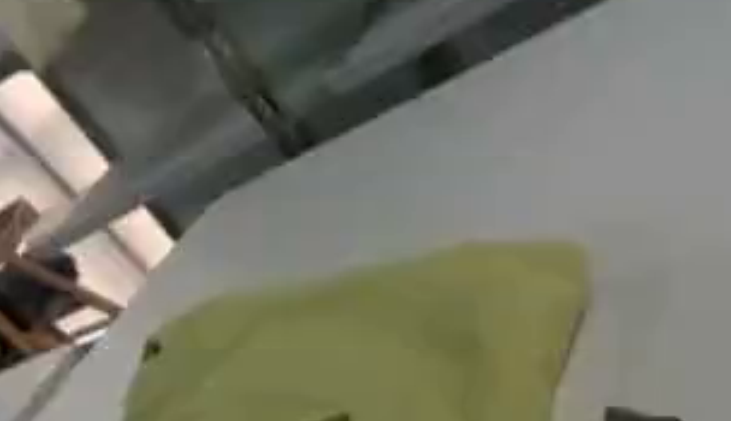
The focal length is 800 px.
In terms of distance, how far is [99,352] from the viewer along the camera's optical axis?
658 mm

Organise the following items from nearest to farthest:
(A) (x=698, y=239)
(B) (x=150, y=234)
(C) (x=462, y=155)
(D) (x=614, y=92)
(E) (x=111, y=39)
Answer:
(A) (x=698, y=239) < (D) (x=614, y=92) < (C) (x=462, y=155) < (E) (x=111, y=39) < (B) (x=150, y=234)

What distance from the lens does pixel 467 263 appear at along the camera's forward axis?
0.34m

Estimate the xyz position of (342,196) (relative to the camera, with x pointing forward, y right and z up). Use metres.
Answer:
(0.564, -0.014, 0.009)

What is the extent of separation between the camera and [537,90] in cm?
47.8

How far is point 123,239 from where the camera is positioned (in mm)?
2764

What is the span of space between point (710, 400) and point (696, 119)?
0.16 metres

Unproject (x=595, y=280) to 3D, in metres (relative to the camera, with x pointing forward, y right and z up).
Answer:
(0.290, 0.086, -0.026)

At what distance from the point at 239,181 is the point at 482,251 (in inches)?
64.68

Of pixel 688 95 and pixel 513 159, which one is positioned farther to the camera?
pixel 513 159

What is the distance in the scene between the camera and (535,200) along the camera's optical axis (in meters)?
0.37

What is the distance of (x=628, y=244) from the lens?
29.4 centimetres

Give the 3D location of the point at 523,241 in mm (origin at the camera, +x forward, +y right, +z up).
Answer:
(341, 69, -14)

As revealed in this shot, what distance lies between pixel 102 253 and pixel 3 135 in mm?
480

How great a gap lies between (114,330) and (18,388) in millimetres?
123

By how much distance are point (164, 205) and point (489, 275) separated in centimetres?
186.0

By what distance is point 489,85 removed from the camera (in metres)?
0.54

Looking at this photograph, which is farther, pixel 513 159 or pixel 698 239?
pixel 513 159

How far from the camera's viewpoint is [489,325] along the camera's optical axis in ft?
0.98

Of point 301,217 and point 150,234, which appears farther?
point 150,234

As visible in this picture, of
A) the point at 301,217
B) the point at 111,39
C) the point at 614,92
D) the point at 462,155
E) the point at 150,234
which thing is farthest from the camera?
the point at 150,234

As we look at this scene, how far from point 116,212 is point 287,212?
1133 millimetres

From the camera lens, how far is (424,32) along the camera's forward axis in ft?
3.74
